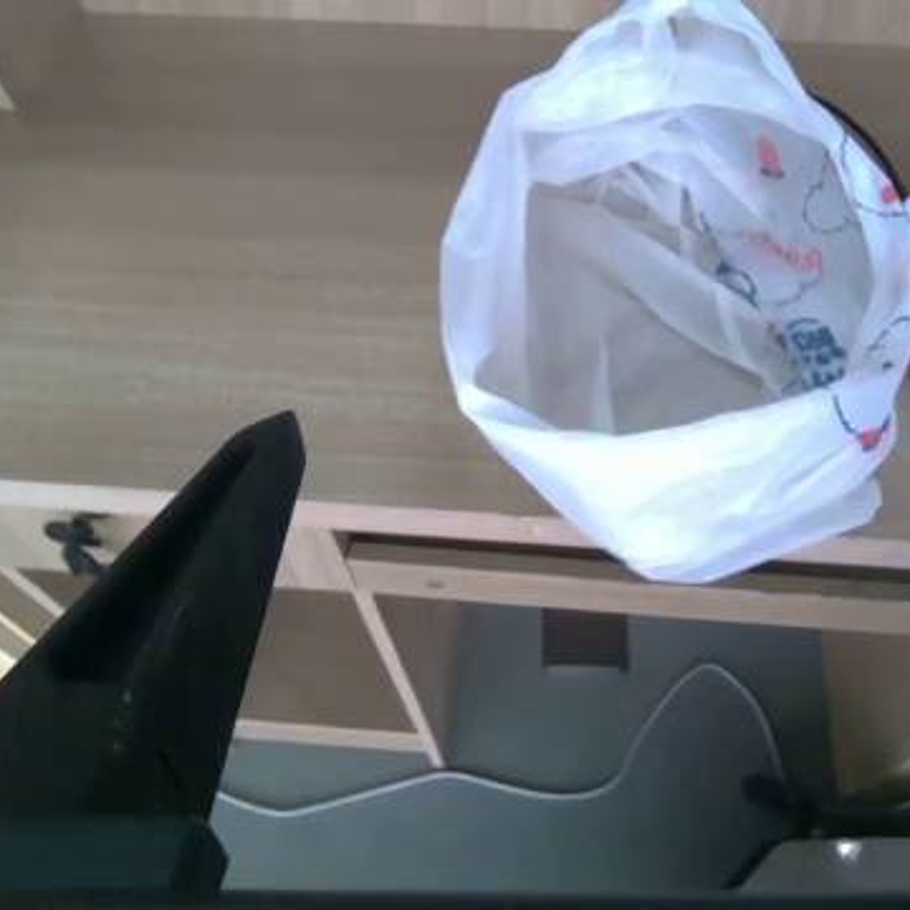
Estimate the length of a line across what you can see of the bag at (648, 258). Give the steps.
Actual size ≈ 29.3 cm
Edges: (504, 97), (875, 511)
Apparent size = √((875 − 504)² + (511 − 97)²) = 556 px
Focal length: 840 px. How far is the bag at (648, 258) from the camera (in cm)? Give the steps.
Distance = focal length × actual size ÷ apparent size = 840 × 29.3 ÷ 556 = 44.3 cm
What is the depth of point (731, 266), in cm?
51.1
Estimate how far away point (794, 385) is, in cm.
45.4
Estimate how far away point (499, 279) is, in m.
0.41
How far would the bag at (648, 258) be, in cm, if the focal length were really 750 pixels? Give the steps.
Distance = focal length × actual size ÷ apparent size = 750 × 29.3 ÷ 556 = 39.5 cm
